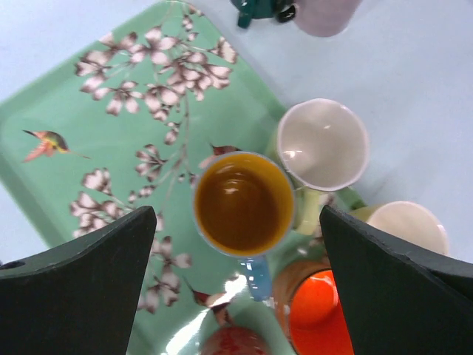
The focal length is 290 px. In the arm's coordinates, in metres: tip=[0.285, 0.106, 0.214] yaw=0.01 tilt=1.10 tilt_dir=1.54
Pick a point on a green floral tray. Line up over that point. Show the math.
Green floral tray: at (123, 123)
Where the gripper would land: (224, 227)
Error right in the picture ≈ -0.123 m
Error up in the picture ≈ 0.122 m
Picture right, in the arm's axes = (cos(yaw), sin(yaw)) = (cos(0.01), sin(0.01)) = (1.000, 0.010)
Picture up, in the arm's axes = (-sin(yaw), cos(yaw)) = (-0.010, 1.000)
Move = error right × picture right + error up × picture up = -0.123 × (1.000, 0.010) + 0.122 × (-0.010, 1.000) = (-0.124, 0.121) m
New position = tip + move = (0.285, 0.106) + (-0.124, 0.121) = (0.161, 0.227) m
Length of the move = √((-0.124)² + 0.121²) = 0.173 m
Lined up before moving (within 0.02 m)? 0.173 ≥ 0.02, so no
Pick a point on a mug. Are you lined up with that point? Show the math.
Mug: at (406, 220)
Where the gripper would land: (224, 227)
Error right in the picture ≈ 0.174 m
Error up in the picture ≈ 0.003 m
Picture right, in the arm's axes = (cos(yaw), sin(yaw)) = (cos(0.01), sin(0.01)) = (1.000, 0.010)
Picture up, in the arm's axes = (-sin(yaw), cos(yaw)) = (-0.010, 1.000)
Move = error right × picture right + error up × picture up = 0.174 × (1.000, 0.010) + 0.003 × (-0.010, 1.000) = (0.174, 0.005) m
New position = tip + move = (0.285, 0.106) + (0.174, 0.005) = (0.459, 0.111) m
Length of the move = √(0.174² + 0.005²) = 0.174 m
Lined up (within 0.02 m)? 0.174 ≥ 0.02, so no
